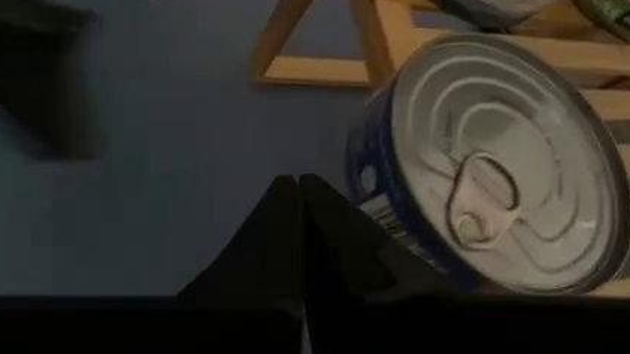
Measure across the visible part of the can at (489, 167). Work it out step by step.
Actual size ≈ 8.1 cm
Edge pixels: (391, 83), (615, 274)
Apparent size = √((615 - 391)² + (274 - 83)²) = 294 px
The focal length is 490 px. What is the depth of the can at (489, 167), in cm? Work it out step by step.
Depth = focal length × actual size / apparent size = 490 × 8.1 / 294 = 13.5 cm
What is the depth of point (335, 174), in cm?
36.0
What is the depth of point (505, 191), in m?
0.135
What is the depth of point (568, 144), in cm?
14.9
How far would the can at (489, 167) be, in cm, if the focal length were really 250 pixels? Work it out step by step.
Depth = focal length × actual size / apparent size = 250 × 8.1 / 294 = 6.9 cm
